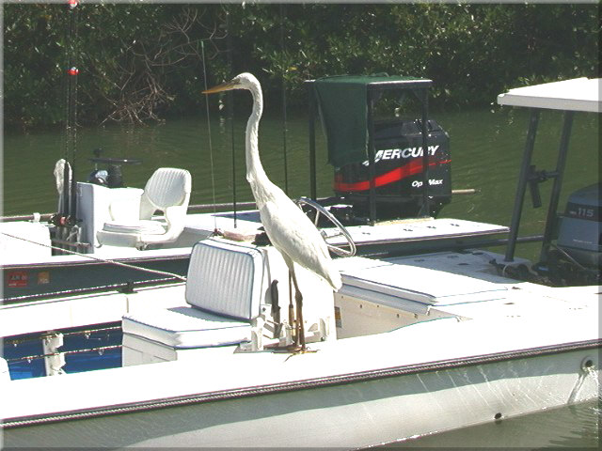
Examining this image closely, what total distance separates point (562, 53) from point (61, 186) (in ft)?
78.1

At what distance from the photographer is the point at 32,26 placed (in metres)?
39.4

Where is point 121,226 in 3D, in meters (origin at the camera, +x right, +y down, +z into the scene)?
(-1.43, 0.01, 18.77)

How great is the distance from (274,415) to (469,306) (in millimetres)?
2145

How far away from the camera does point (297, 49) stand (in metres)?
41.2

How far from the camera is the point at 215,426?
11294mm

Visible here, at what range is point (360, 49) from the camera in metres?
40.2

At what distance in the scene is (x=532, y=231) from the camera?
2223 cm

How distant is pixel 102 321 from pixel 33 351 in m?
0.59

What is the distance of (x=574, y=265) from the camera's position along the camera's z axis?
565 inches

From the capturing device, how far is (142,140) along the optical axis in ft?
123

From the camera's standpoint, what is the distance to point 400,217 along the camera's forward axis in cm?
1931

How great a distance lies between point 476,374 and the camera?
12.5 m

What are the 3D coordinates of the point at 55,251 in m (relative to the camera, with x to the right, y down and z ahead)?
(-1.94, 0.20, 18.55)

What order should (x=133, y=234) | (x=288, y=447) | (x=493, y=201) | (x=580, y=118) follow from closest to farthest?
(x=288, y=447), (x=133, y=234), (x=493, y=201), (x=580, y=118)

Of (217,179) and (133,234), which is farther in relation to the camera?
(217,179)

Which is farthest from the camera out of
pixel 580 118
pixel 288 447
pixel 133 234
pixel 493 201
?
pixel 580 118

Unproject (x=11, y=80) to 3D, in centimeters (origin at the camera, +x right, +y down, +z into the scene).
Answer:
(-482, -242, 3916)

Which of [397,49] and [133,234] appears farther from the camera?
[397,49]

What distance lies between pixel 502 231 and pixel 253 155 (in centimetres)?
721

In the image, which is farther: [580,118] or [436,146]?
[580,118]

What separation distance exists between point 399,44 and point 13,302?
2592 cm

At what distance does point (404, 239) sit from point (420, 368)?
19.9 ft
